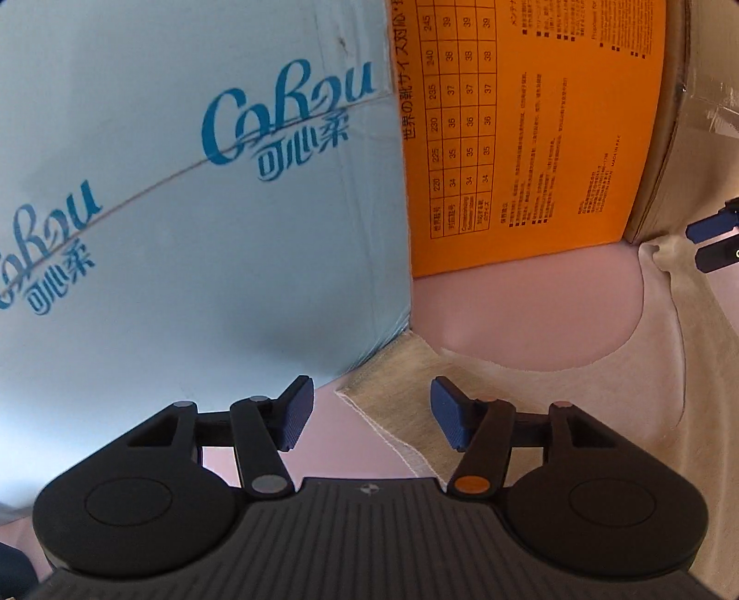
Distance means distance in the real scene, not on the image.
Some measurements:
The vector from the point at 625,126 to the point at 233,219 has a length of 9.1 inches.
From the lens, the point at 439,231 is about 8.0 inches away.
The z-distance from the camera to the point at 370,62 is 3.3 inches.
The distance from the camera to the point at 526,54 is 5.0 inches.
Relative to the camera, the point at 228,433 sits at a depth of 3.7 inches.
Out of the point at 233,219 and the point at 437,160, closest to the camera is the point at 233,219.
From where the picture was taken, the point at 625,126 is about 6.1 inches away.
